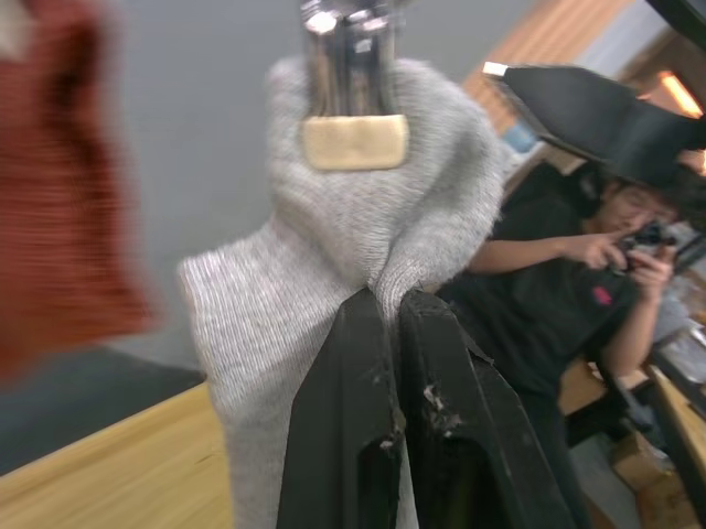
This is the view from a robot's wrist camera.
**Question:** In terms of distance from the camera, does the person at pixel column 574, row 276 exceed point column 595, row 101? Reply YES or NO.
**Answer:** YES

